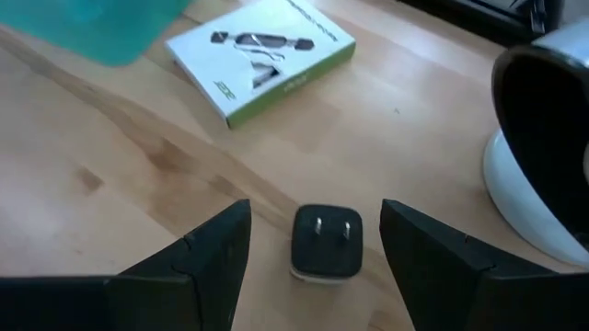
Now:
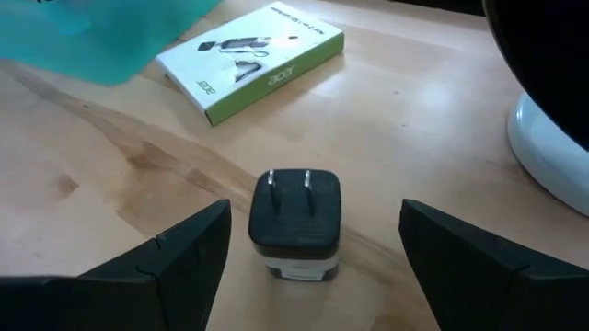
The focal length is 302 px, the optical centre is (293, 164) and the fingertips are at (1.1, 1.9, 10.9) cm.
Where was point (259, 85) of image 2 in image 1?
[277, 92]
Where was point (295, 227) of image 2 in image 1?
[327, 259]
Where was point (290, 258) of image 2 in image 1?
[318, 276]
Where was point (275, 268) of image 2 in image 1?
[301, 278]
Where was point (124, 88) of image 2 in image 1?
[129, 71]
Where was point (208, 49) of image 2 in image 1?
[222, 41]
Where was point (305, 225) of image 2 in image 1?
[334, 257]
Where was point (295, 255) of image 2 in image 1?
[324, 276]
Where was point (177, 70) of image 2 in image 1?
[191, 64]
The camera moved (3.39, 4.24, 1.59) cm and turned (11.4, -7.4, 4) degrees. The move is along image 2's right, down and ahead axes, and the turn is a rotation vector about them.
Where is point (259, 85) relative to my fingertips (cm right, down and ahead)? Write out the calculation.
Match in image 1: (277, 92)
Lens distortion: small
Without the rotation = (277, 92) rotated by (-11.4, 7.4, -4) degrees = (313, 153)
Shift in y = 153 - 85 = 68 px
Pixels from centre = 153 - 164 = -11 px
Depth = (focal length * move down - pixels from centre * move ahead) / shift = (302 * 4.24 - (-11) * 1.59) / 68 = (1280.48 - (-17.49)) / 68 = 1297.97 / 68 = 19.1 cm
Right of the camera = (x - centre x) * depth / focal length = (259 - 293) * 19.1 / 302 = -2.2 cm
Down from the camera = (y - centre y) * depth / focal length = (85 - 164) * 19.1 / 302 = -5.0 cm
Offset = (right, down, depth) - fingertips = (-2.2, -5.0, 19.1) - (1.1, 1.9, 10.9) = (-3.3, -6.9, 8.2) cm
Between the fingers? no
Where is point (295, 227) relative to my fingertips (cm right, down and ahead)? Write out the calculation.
Match in image 1: (327, 259)
Lens distortion: small
Without the rotation = (327, 259) rotated by (-11.4, 7.4, -4) degrees = (382, 330)
Shift in y = 330 - 227 = 103 px
Pixels from centre = 330 - 164 = 166 px
Depth = (focal length * move down - pixels from centre * move ahead) / shift = (302 * 4.24 - 166 * 1.59) / 103 = (1280.48 - 263.94) / 103 = 1016.54 / 103 = 9.9 cm
Right of the camera = (x - centre x) * depth / focal length = (295 - 293) * 9.9 / 302 = 0.1 cm
Down from the camera = (y - centre y) * depth / focal length = (227 - 164) * 9.9 / 302 = 2.1 cm
Offset = (right, down, depth) - fingertips = (0.1, 2.1, 9.9) - (1.1, 1.9, 10.9) = (-1.0, 0.2, -1.0) cm
Between the fingers? yes
